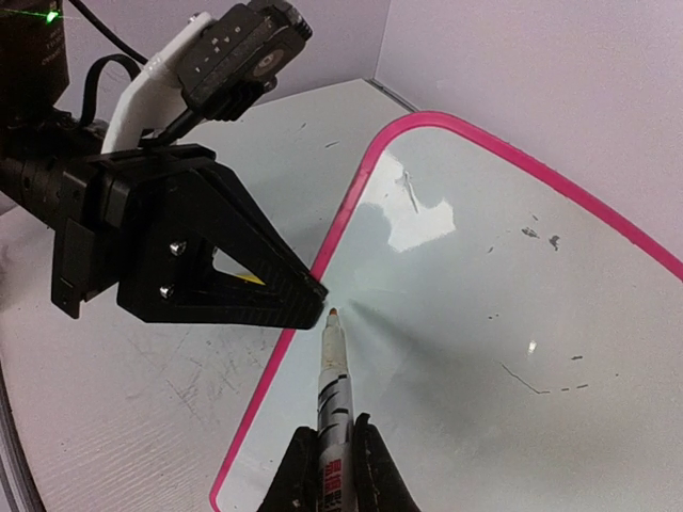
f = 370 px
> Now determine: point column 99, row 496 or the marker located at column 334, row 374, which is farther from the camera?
Point column 99, row 496
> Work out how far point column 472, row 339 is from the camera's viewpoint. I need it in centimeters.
13.6 cm
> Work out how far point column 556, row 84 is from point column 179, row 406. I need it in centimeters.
61.0 cm
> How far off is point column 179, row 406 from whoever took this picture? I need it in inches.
11.5 in
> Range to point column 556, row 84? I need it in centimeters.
42.1 cm
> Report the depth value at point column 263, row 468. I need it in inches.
7.4 in
